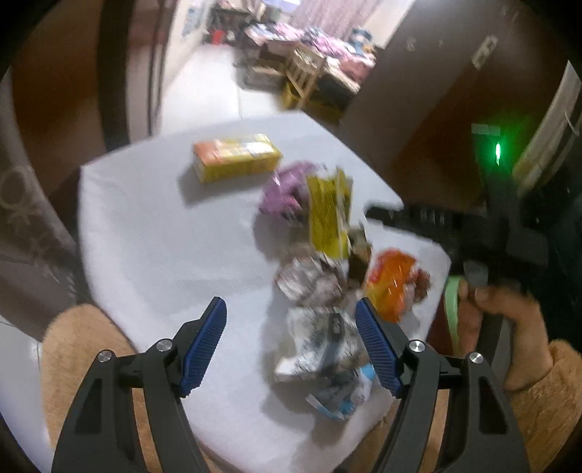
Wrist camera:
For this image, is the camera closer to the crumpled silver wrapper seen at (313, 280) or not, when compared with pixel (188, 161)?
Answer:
Yes.
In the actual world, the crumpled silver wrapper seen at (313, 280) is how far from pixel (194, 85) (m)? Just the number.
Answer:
1.866
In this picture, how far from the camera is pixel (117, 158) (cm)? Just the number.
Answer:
24.4
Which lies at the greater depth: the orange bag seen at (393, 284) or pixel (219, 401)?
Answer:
orange bag seen at (393, 284)
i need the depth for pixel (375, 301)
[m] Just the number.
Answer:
0.222
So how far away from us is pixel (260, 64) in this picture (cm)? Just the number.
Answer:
144.6
